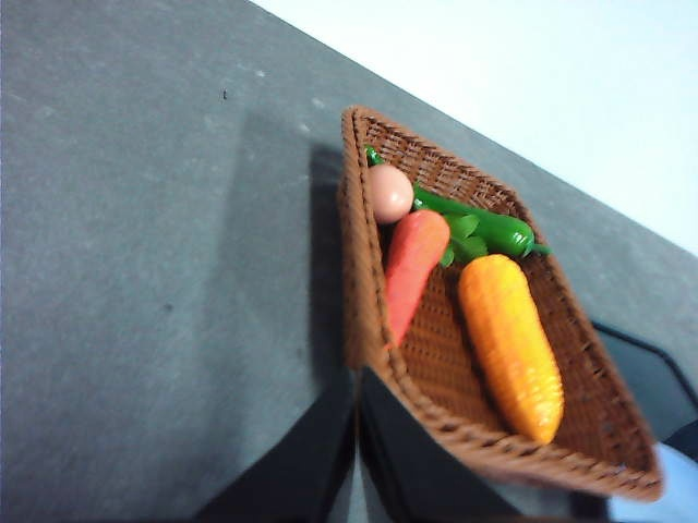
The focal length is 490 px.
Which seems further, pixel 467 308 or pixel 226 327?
pixel 467 308

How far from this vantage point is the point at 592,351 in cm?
33.8

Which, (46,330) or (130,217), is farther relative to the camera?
(130,217)

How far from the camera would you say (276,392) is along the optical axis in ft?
0.814

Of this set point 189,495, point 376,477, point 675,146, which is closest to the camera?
point 376,477

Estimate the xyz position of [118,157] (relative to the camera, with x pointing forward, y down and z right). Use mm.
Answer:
(305, -64, -146)

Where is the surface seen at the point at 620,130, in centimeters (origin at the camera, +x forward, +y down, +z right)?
(82.1, -21.8, 43.3)

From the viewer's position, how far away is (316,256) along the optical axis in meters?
0.344

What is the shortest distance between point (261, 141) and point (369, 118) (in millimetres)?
91

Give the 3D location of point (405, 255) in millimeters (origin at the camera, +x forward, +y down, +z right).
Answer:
(325, -4, 32)

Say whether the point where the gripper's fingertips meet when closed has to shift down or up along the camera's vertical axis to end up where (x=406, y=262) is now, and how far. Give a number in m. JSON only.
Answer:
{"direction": "up", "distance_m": 0.030}

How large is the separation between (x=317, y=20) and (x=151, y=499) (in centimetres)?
63.0

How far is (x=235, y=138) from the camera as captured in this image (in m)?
0.391

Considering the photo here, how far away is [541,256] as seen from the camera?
0.412 meters

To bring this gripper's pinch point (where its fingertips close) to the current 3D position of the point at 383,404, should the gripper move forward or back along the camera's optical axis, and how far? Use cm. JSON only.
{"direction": "back", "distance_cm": 2.4}

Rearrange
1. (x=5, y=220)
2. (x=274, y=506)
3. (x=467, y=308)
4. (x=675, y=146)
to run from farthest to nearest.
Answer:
(x=675, y=146), (x=467, y=308), (x=5, y=220), (x=274, y=506)

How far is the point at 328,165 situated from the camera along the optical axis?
1.465ft

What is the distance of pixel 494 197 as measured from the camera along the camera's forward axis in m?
0.471

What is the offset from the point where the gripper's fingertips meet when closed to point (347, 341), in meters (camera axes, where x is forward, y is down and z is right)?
(0.164, 0.017, -0.007)

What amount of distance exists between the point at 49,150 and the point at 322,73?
384 mm

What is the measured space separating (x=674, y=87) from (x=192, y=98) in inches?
29.26

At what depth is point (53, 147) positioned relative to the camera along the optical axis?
282 millimetres

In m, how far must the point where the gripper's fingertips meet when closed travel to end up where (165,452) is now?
0.120

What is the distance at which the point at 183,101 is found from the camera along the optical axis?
389 mm

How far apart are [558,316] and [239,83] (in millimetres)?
345

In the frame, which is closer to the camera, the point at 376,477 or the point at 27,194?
the point at 376,477

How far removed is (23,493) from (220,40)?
455 millimetres
